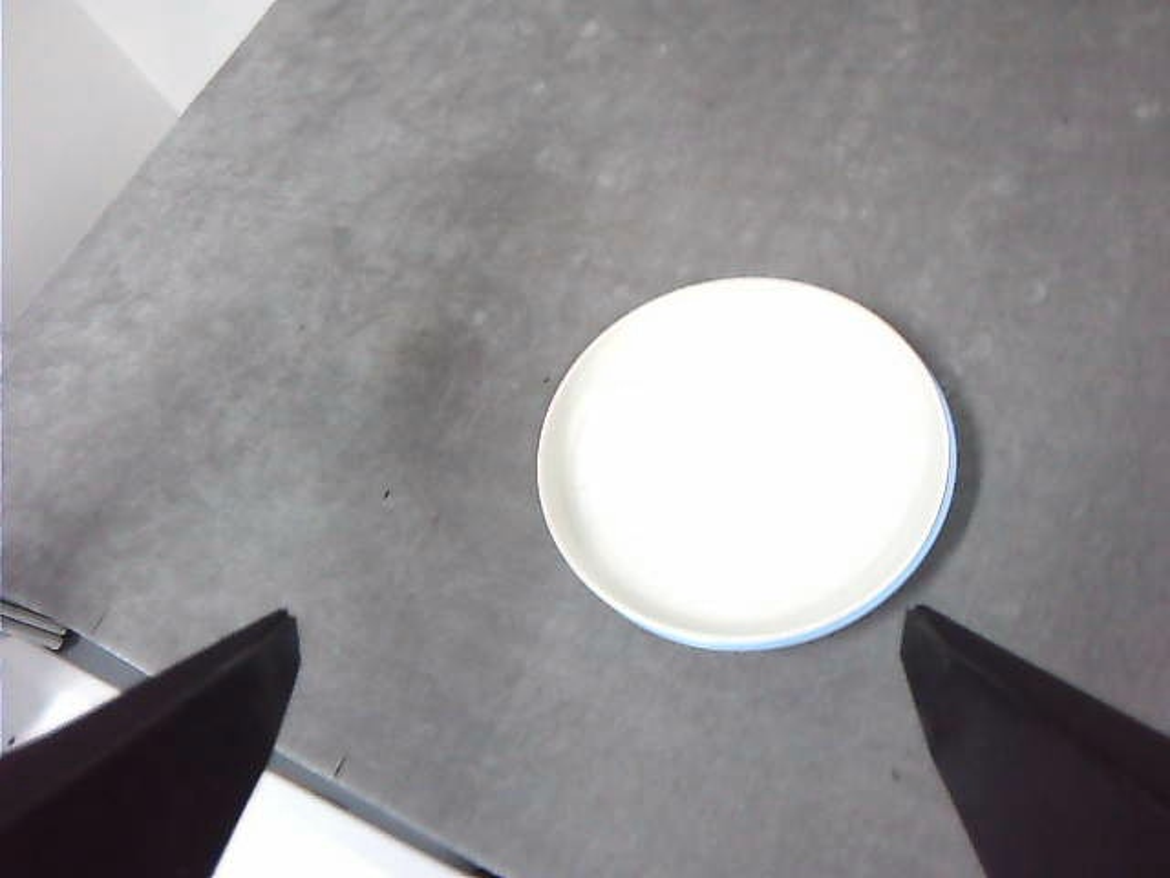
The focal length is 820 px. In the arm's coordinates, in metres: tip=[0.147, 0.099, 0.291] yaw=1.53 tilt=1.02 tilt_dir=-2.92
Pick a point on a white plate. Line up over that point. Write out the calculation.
White plate: at (744, 458)
Spot straight below the gripper: (852, 866)
Error right in the picture ≈ -0.022 m
Error up in the picture ≈ 0.191 m
Picture right, in the arm's axes = (cos(yaw), sin(yaw)) = (cos(1.53), sin(1.53)) = (0.041, 0.999)
Picture up, in the arm's axes = (-sin(yaw), cos(yaw)) = (-0.999, 0.041)
Move = error right · picture right + error up · picture up = -0.022 · (0.041, 0.999) + 0.191 · (-0.999, 0.041) = (-0.192, -0.014) m
Target = tip + move = (0.147, 0.099) + (-0.192, -0.014) = (-0.045, 0.085) m
Length of the move = √((-0.192)² + (-0.014)²) = 0.193 m
Lined up before the move (within 0.02 m)? 0.193 ≥ 0.02, so no
